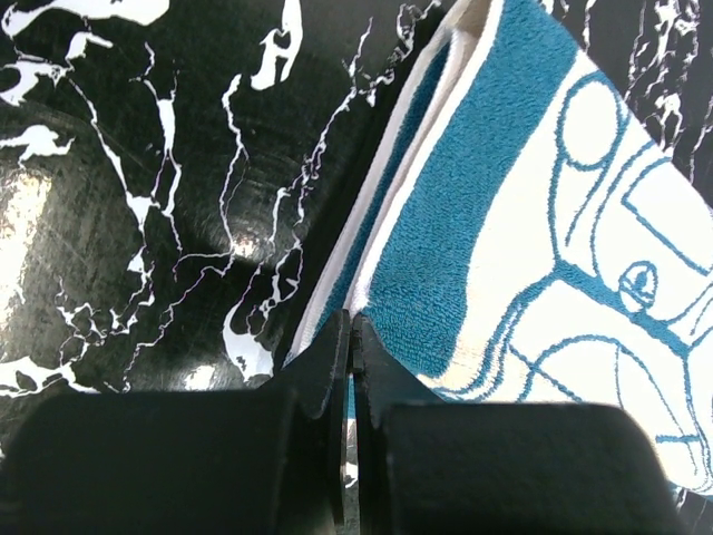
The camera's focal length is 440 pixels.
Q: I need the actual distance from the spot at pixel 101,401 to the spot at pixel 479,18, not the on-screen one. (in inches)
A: Roughly 7.6 in.
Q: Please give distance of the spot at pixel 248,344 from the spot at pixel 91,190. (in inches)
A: Roughly 3.1 in.
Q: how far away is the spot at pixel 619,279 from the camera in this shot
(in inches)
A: Roughly 9.5 in.
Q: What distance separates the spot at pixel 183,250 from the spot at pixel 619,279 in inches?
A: Roughly 8.9 in.
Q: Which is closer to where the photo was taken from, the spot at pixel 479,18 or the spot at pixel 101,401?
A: The spot at pixel 101,401.
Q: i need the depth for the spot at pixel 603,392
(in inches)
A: Roughly 9.6 in.
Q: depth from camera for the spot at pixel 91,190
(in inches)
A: Roughly 5.7 in.
